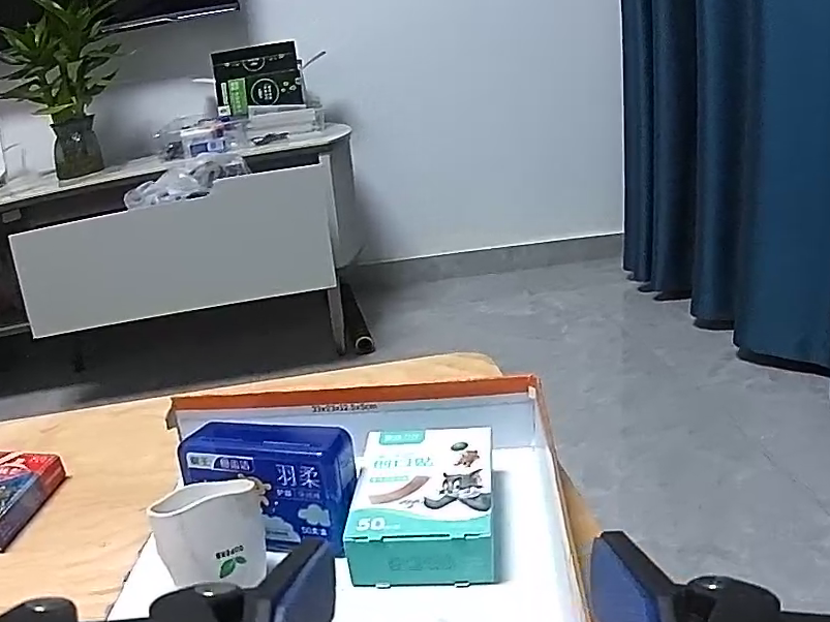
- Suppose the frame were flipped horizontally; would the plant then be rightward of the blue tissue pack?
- Yes
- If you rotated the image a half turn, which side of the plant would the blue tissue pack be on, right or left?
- Left
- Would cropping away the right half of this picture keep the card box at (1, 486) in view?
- Yes
